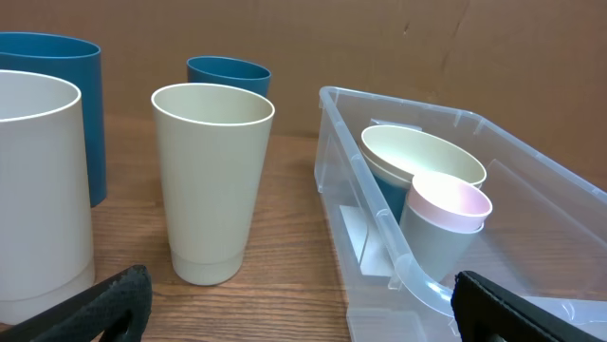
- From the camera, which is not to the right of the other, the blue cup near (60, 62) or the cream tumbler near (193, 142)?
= the blue cup
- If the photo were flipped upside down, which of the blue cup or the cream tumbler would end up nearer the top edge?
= the cream tumbler
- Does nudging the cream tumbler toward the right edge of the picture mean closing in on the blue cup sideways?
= no
